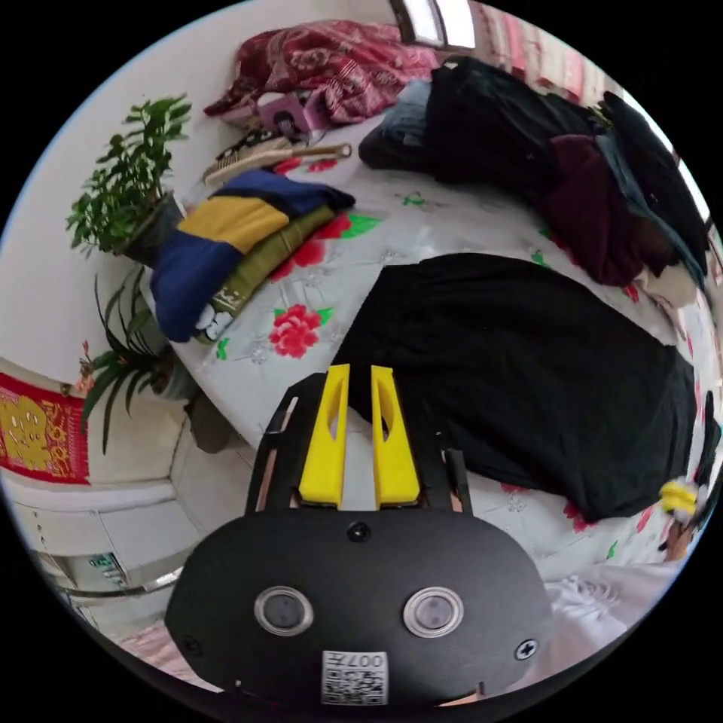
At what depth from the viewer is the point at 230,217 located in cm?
26.8

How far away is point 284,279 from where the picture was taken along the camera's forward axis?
376mm

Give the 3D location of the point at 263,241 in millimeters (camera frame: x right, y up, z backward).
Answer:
(-171, 211, -294)

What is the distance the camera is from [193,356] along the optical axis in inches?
14.96

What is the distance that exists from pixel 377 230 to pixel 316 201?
132 mm

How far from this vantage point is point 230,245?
0.25 m

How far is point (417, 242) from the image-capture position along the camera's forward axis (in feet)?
1.12

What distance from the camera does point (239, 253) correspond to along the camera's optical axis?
0.886 ft

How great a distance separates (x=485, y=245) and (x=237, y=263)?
1.444 feet

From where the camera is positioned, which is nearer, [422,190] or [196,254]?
[196,254]

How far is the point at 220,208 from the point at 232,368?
0.33m

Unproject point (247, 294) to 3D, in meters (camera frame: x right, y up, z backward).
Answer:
(-0.220, 0.134, -0.345)

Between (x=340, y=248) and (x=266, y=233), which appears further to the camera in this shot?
(x=340, y=248)

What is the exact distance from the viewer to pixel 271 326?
35.4 cm

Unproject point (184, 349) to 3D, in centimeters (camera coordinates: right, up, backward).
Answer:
(-43.5, 4.0, -39.3)

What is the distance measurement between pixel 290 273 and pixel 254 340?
5.79 inches

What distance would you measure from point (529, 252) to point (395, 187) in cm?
33.4

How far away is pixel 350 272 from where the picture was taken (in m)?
0.35

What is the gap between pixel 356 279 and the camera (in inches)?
13.59

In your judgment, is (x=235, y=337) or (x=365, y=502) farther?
(x=235, y=337)

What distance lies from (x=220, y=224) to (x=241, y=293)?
140mm
